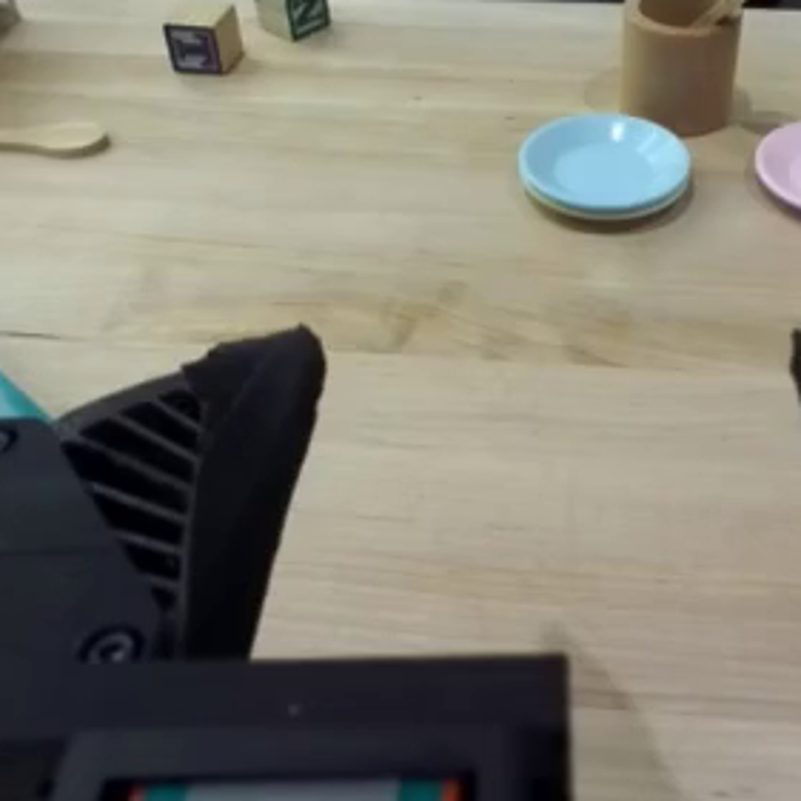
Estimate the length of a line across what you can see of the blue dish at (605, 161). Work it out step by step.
Actual size ~ 7.7 cm
Edge pixels: (520, 165), (688, 165)
Size in pixels = 688 - 520 = 168 px
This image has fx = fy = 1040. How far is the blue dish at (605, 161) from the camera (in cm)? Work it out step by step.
Distance = focal length * actual size / size in pixels = 1040 * 7.7 / 168 = 47.7 cm
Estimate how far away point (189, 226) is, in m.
0.47
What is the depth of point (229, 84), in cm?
56.5
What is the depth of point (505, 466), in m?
0.36
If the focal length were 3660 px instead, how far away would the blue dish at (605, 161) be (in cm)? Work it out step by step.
Distance = focal length * actual size / size in pixels = 3660 * 7.7 / 168 = 167.8 cm
